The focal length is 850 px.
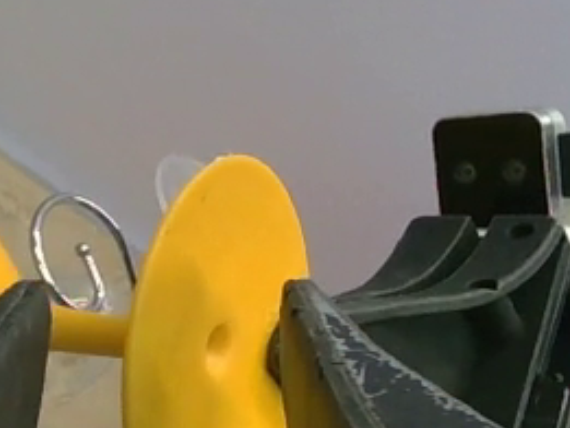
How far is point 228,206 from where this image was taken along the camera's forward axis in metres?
0.16

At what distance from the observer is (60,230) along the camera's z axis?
897mm

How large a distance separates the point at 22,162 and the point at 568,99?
60.4cm

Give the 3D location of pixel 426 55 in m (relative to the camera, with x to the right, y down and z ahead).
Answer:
(0.146, -0.165, 0.889)

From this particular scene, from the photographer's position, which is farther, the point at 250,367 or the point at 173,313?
the point at 250,367

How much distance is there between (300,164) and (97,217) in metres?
0.24

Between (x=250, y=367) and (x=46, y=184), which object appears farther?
(x=46, y=184)

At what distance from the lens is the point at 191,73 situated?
0.86m

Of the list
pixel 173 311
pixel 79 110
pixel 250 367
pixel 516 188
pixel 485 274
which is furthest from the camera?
pixel 79 110

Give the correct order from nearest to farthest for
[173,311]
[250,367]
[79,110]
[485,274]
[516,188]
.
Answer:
1. [173,311]
2. [250,367]
3. [485,274]
4. [516,188]
5. [79,110]

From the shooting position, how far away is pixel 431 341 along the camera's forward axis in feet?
0.74

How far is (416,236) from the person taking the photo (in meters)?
0.28

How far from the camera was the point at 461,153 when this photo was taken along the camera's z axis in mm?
312

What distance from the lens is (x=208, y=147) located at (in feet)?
3.09

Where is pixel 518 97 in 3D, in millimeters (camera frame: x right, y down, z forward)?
(255, -129, 948)

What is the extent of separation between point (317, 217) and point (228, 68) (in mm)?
255

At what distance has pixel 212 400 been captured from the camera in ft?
0.51

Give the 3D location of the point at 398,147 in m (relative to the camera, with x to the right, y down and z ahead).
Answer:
(0.128, -0.077, 0.981)

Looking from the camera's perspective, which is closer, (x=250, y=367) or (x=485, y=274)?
(x=250, y=367)

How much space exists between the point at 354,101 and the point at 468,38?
0.13 meters

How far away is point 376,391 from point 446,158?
22.8 cm

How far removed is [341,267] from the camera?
1.13 m

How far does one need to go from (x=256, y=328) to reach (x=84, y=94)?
0.74 metres
